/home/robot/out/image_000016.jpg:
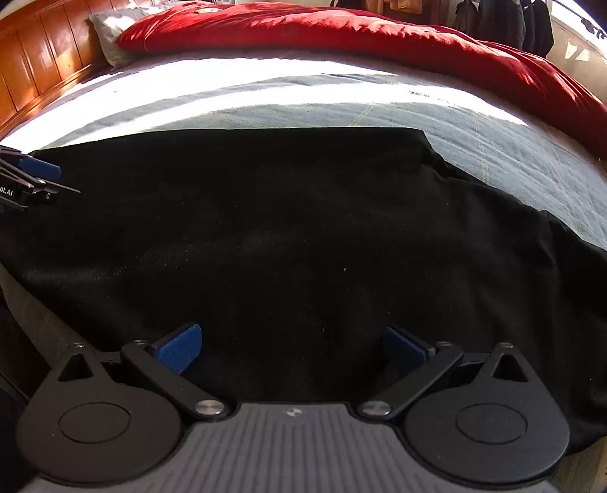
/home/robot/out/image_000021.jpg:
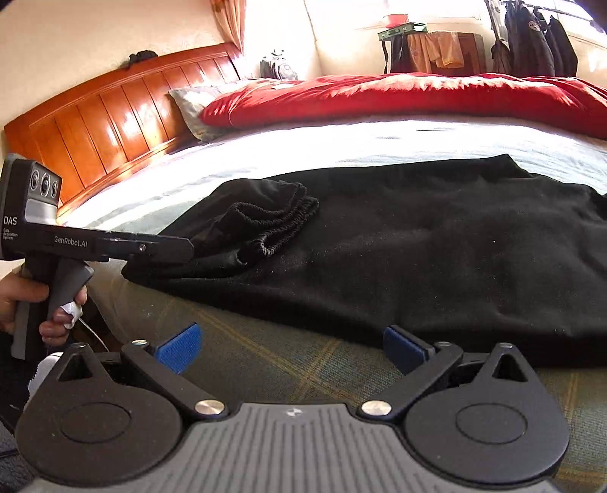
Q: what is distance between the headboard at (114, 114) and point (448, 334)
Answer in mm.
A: Looks like 1450 mm.
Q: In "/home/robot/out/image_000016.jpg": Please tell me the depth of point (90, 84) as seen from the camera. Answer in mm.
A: Somewhere near 686 mm.
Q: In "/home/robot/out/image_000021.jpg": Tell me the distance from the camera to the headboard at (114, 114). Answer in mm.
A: 985 mm.
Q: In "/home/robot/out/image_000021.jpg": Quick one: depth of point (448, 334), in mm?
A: Roughly 139 mm from the viewpoint.
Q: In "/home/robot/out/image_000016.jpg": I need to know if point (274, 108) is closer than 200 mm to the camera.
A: no
